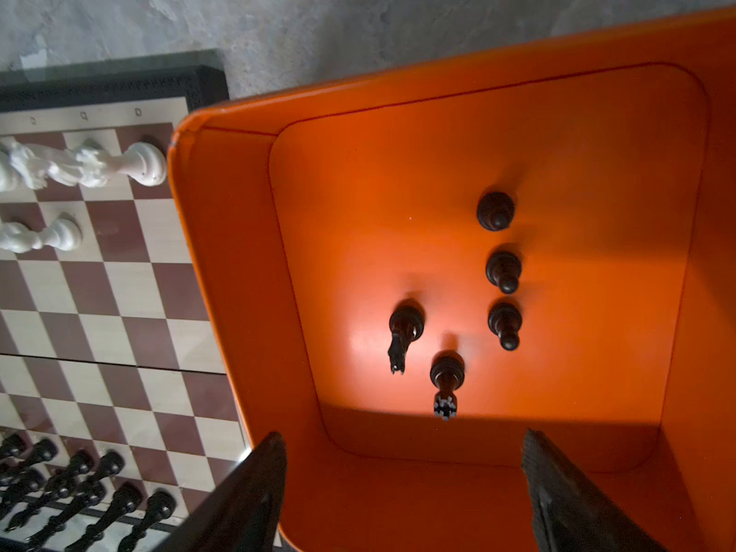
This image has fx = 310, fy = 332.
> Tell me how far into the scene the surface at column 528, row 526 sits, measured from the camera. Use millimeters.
~141 millimeters
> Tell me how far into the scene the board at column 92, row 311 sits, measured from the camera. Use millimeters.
~202 millimeters
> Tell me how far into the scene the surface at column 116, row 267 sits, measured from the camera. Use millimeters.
~187 millimeters
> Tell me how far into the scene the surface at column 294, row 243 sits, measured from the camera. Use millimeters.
~163 millimeters
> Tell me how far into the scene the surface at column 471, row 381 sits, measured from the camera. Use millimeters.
~160 millimeters
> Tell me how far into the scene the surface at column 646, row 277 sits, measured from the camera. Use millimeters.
~121 millimeters
